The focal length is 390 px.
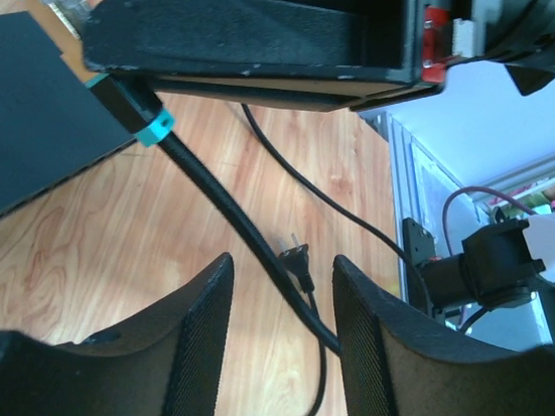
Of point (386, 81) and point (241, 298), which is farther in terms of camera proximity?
point (241, 298)

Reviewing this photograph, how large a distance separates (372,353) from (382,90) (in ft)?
0.226

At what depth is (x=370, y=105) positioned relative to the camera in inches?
5.46

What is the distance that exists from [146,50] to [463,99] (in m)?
0.660

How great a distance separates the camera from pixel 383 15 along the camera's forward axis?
0.105 m

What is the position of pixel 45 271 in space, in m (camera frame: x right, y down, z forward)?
(-0.132, 0.036, 0.224)

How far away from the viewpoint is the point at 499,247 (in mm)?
415

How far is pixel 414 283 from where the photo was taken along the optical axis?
49.2cm

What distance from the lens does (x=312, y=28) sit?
10.6cm

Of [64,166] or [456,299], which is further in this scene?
[456,299]

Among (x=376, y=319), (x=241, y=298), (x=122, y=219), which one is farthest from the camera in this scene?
(x=241, y=298)

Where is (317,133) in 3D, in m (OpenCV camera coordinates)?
(0.050, -0.093, 0.492)

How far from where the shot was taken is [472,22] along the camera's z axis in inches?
3.87

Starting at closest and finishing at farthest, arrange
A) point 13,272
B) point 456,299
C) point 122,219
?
point 13,272
point 122,219
point 456,299

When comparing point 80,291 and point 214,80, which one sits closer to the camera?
point 214,80

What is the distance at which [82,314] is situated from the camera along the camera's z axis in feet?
0.749

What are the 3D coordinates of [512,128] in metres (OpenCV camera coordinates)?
(0.414, -0.140, 0.681)

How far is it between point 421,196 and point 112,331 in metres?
0.624

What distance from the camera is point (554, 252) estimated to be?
0.375m

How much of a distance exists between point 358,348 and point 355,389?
0.012 metres

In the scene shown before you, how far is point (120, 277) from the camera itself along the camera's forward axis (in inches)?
9.93

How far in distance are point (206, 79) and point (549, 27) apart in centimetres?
12.4

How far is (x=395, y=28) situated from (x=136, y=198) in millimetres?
227
